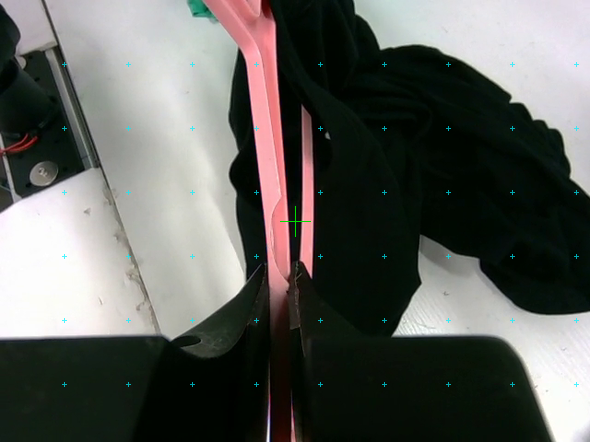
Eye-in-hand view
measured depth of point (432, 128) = 32.5 cm
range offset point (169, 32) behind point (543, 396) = 17.0 cm
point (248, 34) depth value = 13.2 cm
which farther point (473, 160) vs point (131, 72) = point (131, 72)
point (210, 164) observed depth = 38.0 cm
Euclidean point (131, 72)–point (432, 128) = 35.3 cm
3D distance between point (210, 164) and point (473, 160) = 25.3 cm
